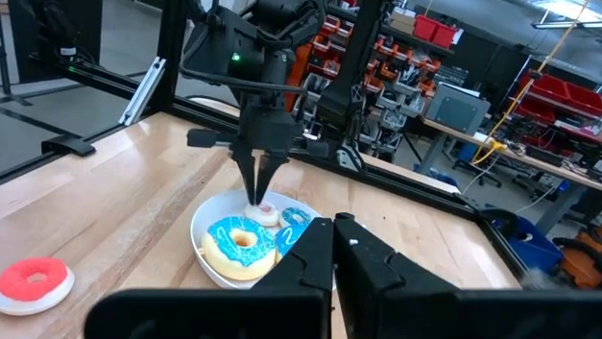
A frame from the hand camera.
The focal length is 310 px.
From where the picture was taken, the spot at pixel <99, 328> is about 1.4 inches away.
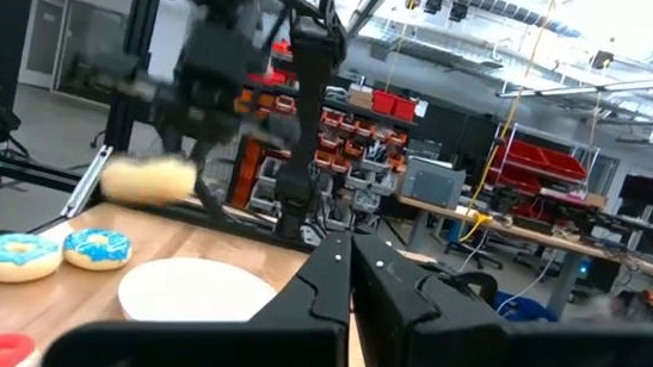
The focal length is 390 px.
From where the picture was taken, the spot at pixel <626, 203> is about 166.1 inches away.
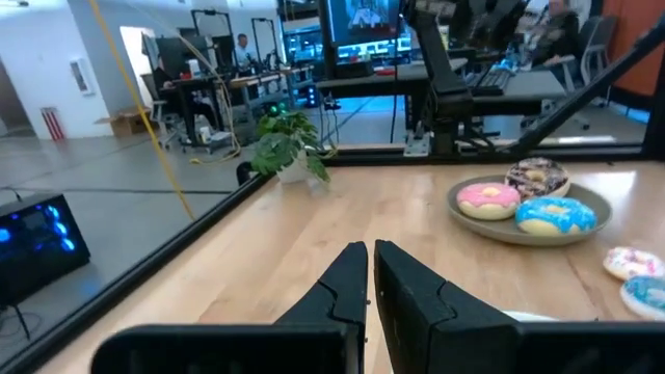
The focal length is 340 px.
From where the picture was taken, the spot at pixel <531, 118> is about 38.9 inches away.
